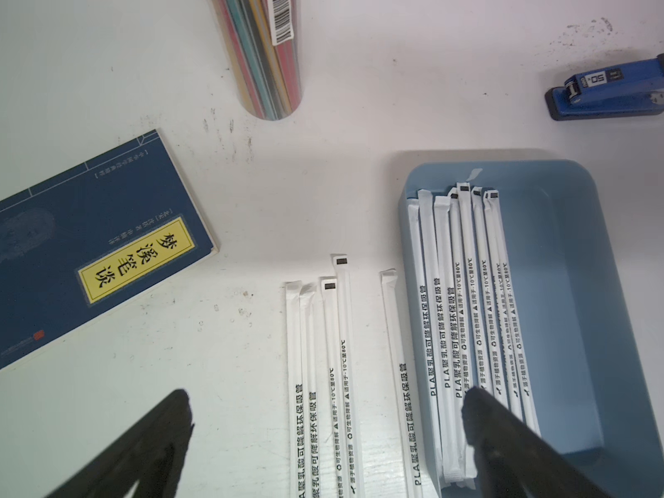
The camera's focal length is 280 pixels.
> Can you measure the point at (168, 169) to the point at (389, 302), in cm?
The distance is about 23.6 centimetres.
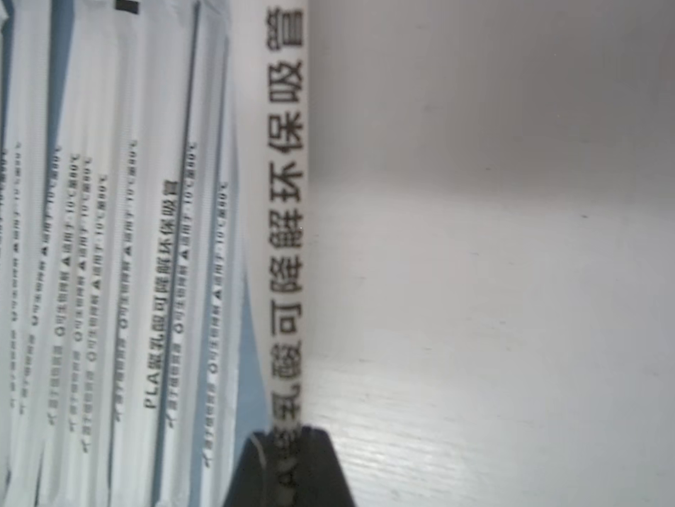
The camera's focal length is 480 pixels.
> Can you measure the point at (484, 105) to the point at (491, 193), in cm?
The distance is about 3.1 centimetres.
